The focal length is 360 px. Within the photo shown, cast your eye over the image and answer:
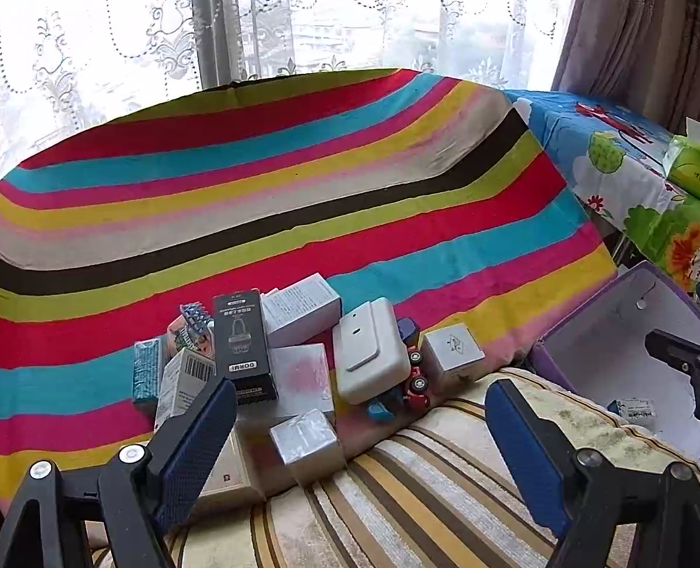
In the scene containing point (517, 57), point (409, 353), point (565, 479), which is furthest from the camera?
point (517, 57)

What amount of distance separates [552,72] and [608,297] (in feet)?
2.630

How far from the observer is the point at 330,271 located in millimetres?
413

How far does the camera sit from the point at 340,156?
61.3cm

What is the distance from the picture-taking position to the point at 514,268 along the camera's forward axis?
0.418 metres

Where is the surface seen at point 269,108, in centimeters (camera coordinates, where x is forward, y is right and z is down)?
(63.2, -15.9, -33.9)

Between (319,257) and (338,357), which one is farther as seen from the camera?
(319,257)

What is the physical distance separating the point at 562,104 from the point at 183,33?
852mm

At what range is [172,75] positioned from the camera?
21.94 inches

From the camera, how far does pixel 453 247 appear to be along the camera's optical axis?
1.465 ft

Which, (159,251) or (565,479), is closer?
(565,479)

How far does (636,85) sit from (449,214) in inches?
42.43

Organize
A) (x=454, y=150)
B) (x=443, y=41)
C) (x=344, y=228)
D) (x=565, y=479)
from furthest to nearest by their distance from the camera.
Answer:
1. (x=443, y=41)
2. (x=454, y=150)
3. (x=344, y=228)
4. (x=565, y=479)

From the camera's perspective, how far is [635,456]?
0.511 feet

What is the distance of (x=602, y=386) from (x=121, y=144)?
86.4 cm

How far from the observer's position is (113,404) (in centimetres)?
28.3

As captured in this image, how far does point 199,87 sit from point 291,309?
56.5 centimetres

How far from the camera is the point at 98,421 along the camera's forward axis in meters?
0.267

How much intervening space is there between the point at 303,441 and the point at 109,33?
690 millimetres

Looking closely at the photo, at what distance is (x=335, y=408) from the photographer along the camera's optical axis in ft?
0.921

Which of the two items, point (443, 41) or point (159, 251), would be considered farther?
point (443, 41)

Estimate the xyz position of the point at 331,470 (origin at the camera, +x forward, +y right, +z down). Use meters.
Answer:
(0.229, -0.014, 0.131)

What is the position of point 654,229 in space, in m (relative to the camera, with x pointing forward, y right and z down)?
(0.472, 0.544, -0.097)
